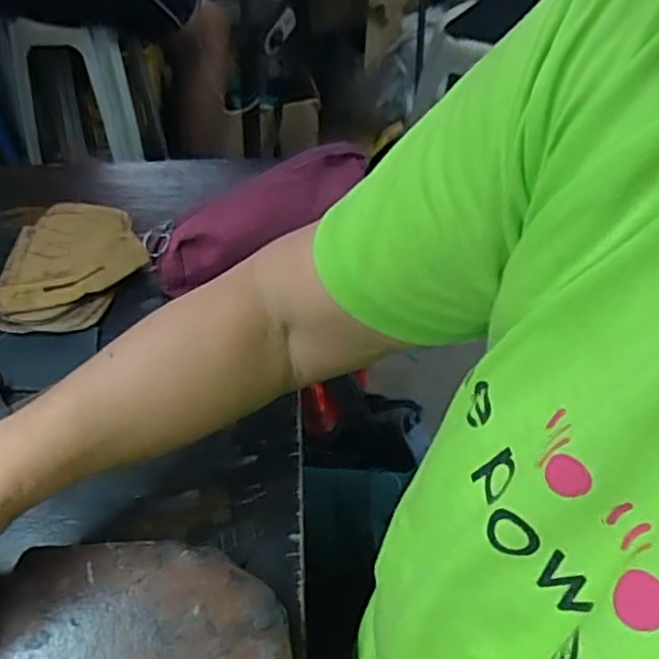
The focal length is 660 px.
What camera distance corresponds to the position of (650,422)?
0.21 m

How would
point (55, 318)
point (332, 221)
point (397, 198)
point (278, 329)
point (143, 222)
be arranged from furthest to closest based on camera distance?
1. point (143, 222)
2. point (55, 318)
3. point (278, 329)
4. point (332, 221)
5. point (397, 198)

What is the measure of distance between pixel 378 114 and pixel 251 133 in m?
0.35

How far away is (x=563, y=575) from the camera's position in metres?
0.24

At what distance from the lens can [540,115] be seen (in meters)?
0.25

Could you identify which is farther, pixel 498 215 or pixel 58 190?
pixel 58 190

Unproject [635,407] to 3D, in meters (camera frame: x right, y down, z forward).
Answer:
(0.090, 0.025, 0.213)

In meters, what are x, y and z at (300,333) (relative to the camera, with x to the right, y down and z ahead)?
(-0.018, 0.003, 0.379)

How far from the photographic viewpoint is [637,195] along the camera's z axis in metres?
0.23

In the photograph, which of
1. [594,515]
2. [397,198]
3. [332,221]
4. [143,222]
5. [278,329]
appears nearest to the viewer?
[594,515]

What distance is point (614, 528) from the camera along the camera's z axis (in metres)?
0.23

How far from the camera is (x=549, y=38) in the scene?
249mm

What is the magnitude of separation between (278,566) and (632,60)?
30.7 cm

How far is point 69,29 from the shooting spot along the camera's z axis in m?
1.55

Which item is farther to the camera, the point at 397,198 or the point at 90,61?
the point at 90,61

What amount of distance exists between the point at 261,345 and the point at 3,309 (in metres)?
0.28

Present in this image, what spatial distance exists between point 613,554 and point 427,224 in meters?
0.15

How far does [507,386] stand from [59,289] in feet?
1.38

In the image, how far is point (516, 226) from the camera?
272 mm

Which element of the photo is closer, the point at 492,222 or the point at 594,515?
the point at 594,515

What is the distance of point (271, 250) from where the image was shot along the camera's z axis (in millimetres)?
400

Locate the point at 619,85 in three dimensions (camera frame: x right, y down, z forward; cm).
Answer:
(8.4, -7.0, 22.6)

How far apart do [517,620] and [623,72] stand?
0.19m
